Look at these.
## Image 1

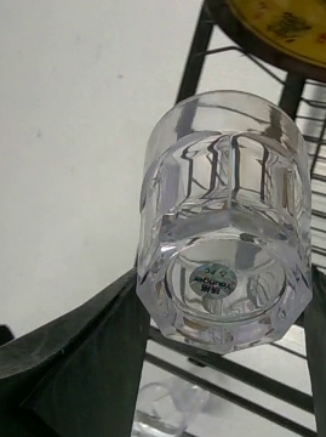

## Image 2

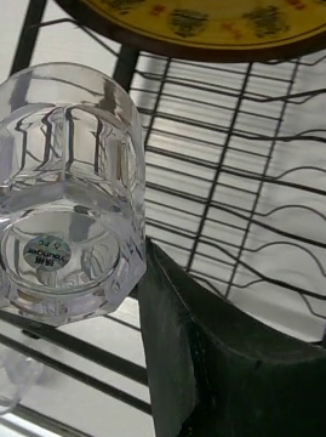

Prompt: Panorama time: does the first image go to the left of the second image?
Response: Yes

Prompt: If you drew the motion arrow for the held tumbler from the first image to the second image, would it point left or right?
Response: Left

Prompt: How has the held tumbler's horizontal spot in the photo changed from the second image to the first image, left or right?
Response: Right

